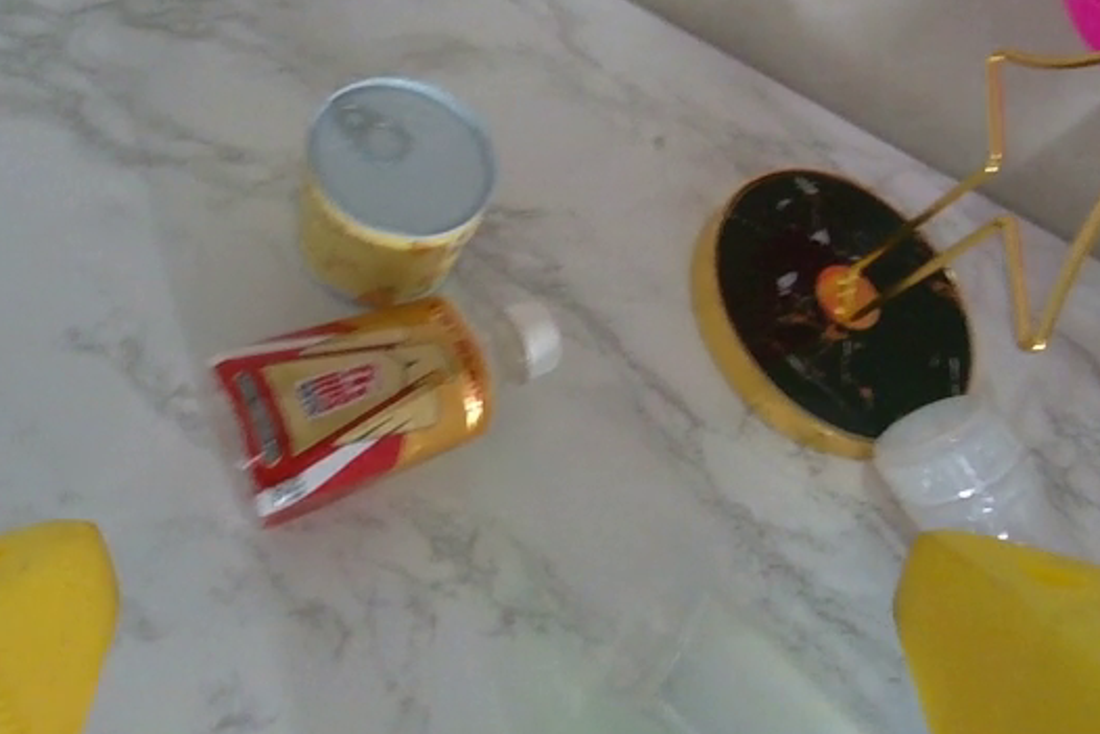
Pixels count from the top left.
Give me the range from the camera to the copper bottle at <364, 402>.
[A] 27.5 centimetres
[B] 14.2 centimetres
[A] 27.5 centimetres
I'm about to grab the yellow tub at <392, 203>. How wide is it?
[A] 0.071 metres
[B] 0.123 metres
[A] 0.071 metres
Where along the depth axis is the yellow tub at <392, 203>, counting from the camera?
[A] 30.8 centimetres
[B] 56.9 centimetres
[A] 30.8 centimetres
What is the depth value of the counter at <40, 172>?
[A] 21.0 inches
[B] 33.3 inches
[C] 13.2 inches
[C] 13.2 inches
